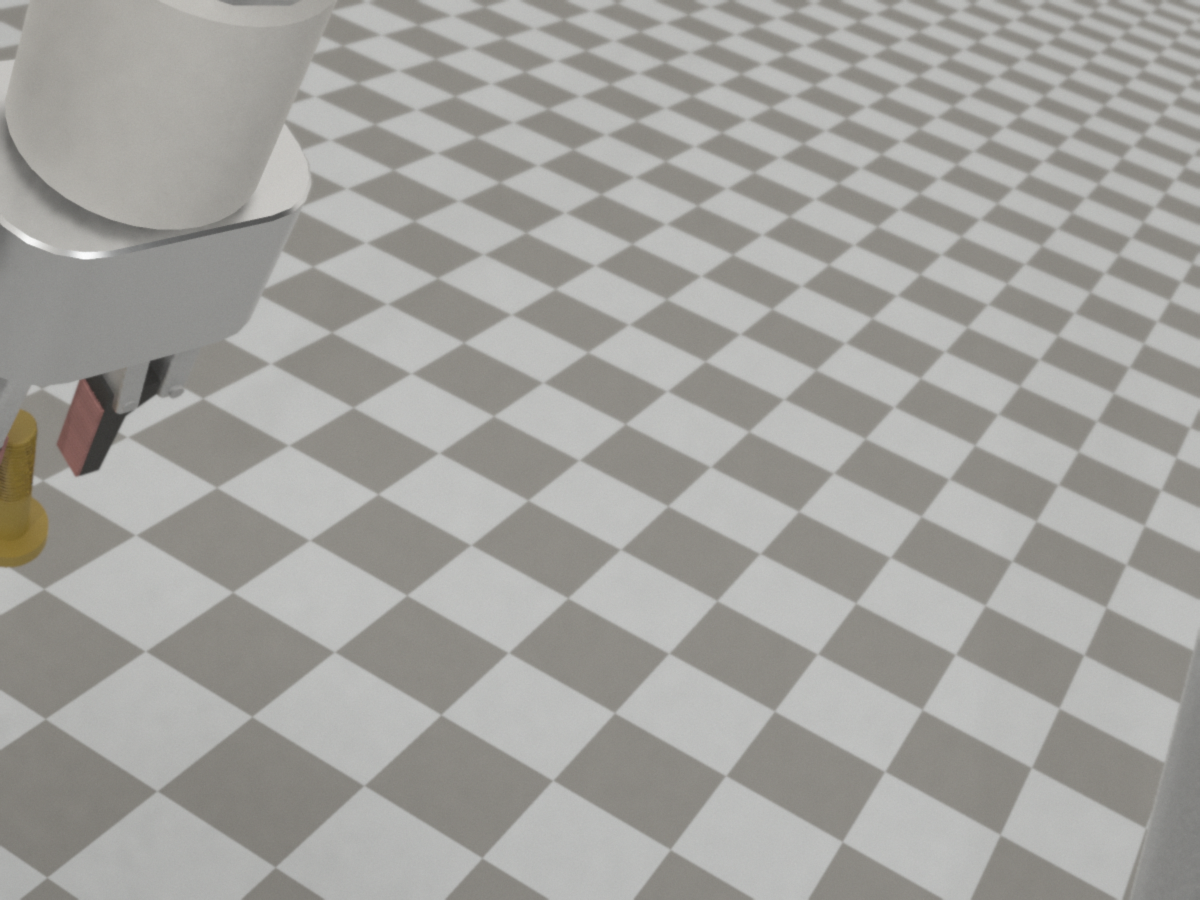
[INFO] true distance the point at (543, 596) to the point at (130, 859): 22 cm
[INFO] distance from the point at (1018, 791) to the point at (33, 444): 41 cm
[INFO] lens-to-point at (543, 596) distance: 68 cm
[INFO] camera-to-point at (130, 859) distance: 51 cm
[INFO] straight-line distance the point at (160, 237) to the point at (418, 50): 88 cm
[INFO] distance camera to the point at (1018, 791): 65 cm
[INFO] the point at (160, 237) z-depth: 35 cm
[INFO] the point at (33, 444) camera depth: 45 cm
